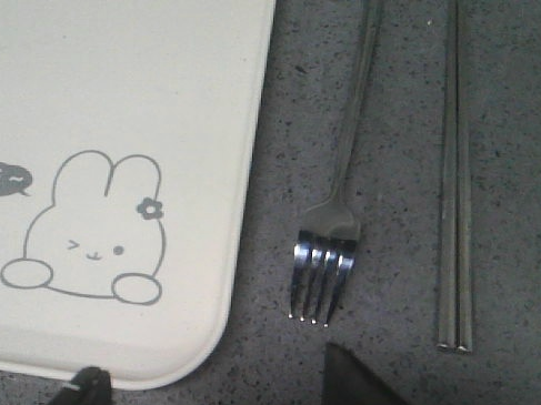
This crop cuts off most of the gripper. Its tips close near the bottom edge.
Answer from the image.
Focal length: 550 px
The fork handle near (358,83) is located 0.202 m from the end effector's fingertips.
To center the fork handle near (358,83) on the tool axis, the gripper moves 0.068 m to the right and 0.054 m up.
